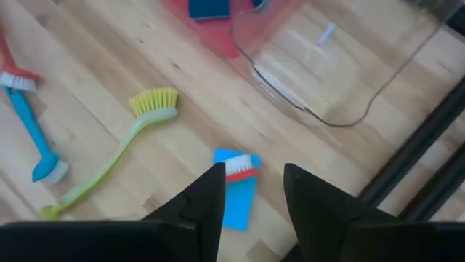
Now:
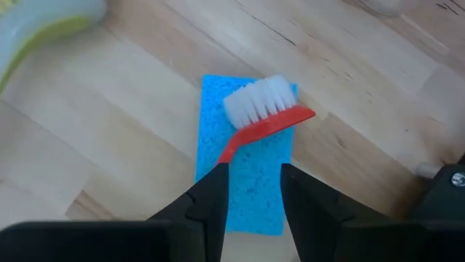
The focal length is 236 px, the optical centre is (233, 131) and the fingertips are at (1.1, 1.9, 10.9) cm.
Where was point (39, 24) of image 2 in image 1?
[150, 121]
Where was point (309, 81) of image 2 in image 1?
[269, 155]
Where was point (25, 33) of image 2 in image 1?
[142, 125]
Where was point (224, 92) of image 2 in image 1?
[226, 158]
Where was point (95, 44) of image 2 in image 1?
[170, 127]
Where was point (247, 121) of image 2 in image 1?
[230, 172]
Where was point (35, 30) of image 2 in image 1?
[148, 123]
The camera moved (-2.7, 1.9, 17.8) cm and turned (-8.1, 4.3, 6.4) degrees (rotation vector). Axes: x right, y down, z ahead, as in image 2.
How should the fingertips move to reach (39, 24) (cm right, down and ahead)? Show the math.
In image 1: (150, 121)
Lens distortion: small
Without the rotation = (150, 121) rotated by (8.1, -4.3, -6.4) degrees = (126, 97)
Parallax in x = 126 − 39 = 87 px
Pixels from centre = 126 − 233 = -107 px
Depth = (focal length × move right − pixels from centre × move ahead) / parallax = (236 × (-2.7) − (-107) × 17.8) / 87 = (-637.2 − (-1904.6)) / 87 = 1267.4 / 87 = 14.6 cm
Right of the camera ≈ -12.2 cm
Down from the camera ≈ -6.7 cm
From the fingertips = (right, down, depth) − fingertips = (-12.2, -6.7, 14.6) − (1.1, 1.9, 10.9) = (-13.3, -8.6, 3.7) cm
Between the fingers? no
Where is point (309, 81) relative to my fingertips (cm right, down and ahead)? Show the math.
In image 1: (269, 155)
Lens distortion: small
Without the rotation = (269, 155) rotated by (8.1, -4.3, -6.4) degrees = (252, 118)
Parallax in x = 252 − 309 = -57 px
Pixels from centre = 252 − 233 = 19 px
Depth = (focal length × move right − pixels from centre × move ahead) / parallax = (236 × (-2.7) − 19 × 17.8) / (-57) = (-637.2 − 338.2) / (-57) = -975.4 / (-57) = 17.1 cm
Right of the camera = (x − centre x) × depth / focal length = (309 − 233) × 17.1 / 236 = 5.5 cm
Down from the camera = (y − centre y) × depth / focal length = (81 − 131) × 17.1 / 236 = -3.6 cm
From the fingertips = (right, down, depth) − fingertips = (5.5, -3.6, 17.1) − (1.1, 1.9, 10.9) = (4.4, -5.5, 6.2) cm
Between the fingers? no
